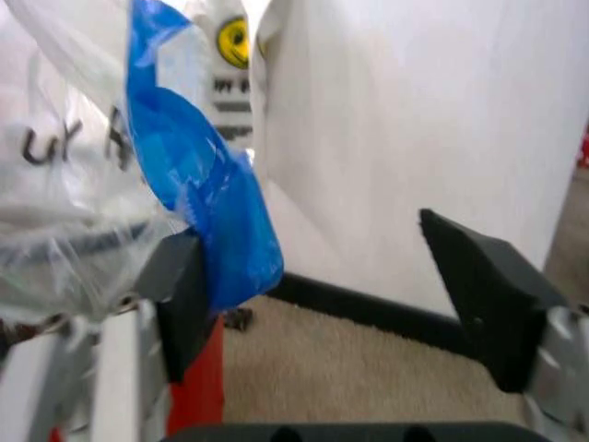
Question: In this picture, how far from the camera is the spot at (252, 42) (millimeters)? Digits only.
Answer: 381

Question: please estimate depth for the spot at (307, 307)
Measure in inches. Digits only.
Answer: 23.1

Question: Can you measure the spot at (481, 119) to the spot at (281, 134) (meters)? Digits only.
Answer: 0.305

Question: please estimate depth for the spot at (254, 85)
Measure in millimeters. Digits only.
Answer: 413

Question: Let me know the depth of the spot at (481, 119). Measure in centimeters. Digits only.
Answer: 42.3

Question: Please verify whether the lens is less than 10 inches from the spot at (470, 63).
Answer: Nope

